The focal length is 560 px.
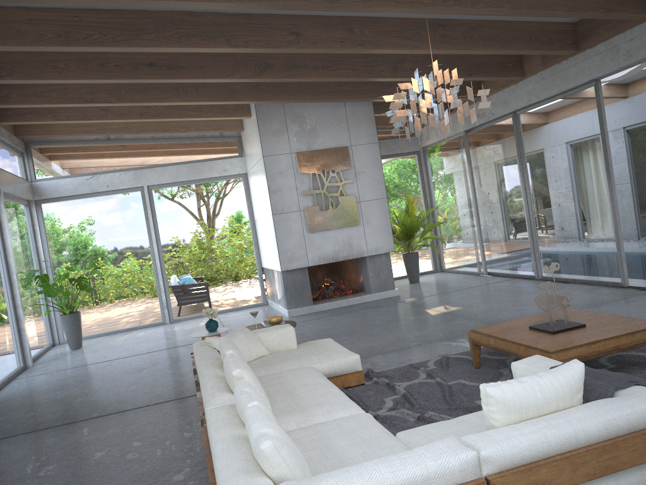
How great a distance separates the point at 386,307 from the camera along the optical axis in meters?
8.68

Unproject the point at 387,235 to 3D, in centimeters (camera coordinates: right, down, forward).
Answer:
(112, -13, 973)

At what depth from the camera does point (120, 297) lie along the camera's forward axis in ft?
34.9

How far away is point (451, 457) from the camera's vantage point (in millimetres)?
2082

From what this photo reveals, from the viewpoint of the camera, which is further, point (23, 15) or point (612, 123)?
point (612, 123)

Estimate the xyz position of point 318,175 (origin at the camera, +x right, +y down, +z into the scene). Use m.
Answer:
(-0.08, -1.13, 9.39)

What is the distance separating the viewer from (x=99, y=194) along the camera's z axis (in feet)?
34.5

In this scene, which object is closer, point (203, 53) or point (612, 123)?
point (203, 53)

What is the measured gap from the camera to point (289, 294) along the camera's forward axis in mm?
9411

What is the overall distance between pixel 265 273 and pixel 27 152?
16.1 ft

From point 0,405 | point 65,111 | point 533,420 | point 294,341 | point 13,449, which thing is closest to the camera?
point 533,420

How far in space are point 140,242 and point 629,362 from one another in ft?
28.6

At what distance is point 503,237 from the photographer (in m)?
9.93

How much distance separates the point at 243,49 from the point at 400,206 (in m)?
6.59

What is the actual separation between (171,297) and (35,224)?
278 cm

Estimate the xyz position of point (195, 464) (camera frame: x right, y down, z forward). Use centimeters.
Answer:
(-85, 147, 371)

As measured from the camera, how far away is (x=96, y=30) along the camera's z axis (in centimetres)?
577

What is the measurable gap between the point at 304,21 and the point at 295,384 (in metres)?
4.20

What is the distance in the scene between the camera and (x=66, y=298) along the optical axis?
906 centimetres

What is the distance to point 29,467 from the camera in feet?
13.6

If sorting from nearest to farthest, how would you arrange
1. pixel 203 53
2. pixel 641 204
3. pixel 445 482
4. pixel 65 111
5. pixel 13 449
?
pixel 445 482 → pixel 13 449 → pixel 203 53 → pixel 65 111 → pixel 641 204

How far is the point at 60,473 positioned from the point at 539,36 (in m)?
7.01

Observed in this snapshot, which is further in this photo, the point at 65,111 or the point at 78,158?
the point at 78,158
